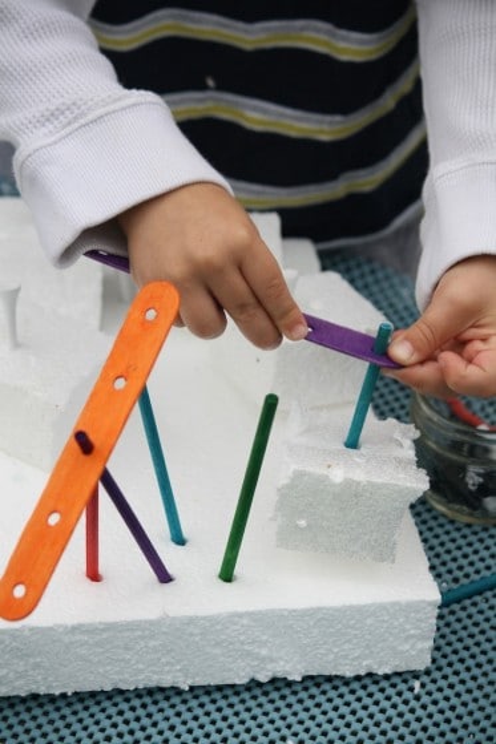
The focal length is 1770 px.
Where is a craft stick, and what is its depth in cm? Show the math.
Pixel: (248, 488)
Endpoints: (225, 581), (271, 393)
Apparent span = √((271 − 225)² + (581 − 393)²) = 194 px
Real span ≈ 8.2 cm
Depth = focal length × real span / apparent span = 1770 × 8.2 / 194 = 74.8 cm
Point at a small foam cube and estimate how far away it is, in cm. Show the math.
Pixel: (347, 486)
Endpoints: (297, 549), (398, 423)
Apparent span = √((398 − 297)² + (549 − 423)²) = 161 px
Real span ≈ 7.0 cm
Depth = focal length × real span / apparent span = 1770 × 7.0 / 161 = 77.0 cm
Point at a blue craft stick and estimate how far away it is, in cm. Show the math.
Pixel: (161, 469)
Endpoints: (144, 388), (178, 544)
Apparent span = √((178 − 144)² + (544 − 388)²) = 160 px
Real span ≈ 6.9 cm
Depth = focal length × real span / apparent span = 1770 × 6.9 / 160 = 76.3 cm
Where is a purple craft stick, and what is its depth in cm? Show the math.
Pixel: (128, 514)
Endpoints: (79, 432), (168, 582)
Apparent span = √((168 − 79)² + (582 − 432)²) = 174 px
Real span ≈ 7.4 cm
Depth = focal length × real span / apparent span = 1770 × 7.4 / 174 = 75.3 cm
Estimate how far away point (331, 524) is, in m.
0.774
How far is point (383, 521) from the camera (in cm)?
77.3
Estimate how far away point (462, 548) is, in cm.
84.8
